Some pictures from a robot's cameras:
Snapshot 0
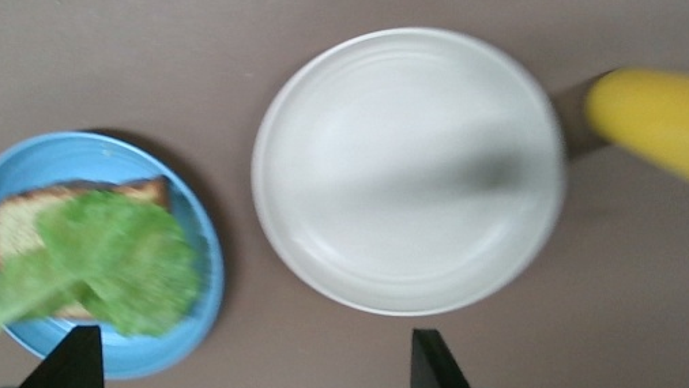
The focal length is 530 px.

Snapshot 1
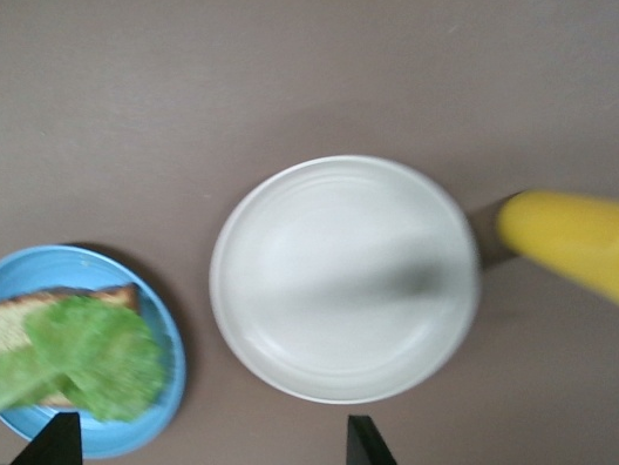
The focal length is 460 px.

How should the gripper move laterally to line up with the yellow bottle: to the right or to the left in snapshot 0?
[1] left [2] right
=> [2] right
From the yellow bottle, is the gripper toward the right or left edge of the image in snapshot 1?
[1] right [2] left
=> [2] left
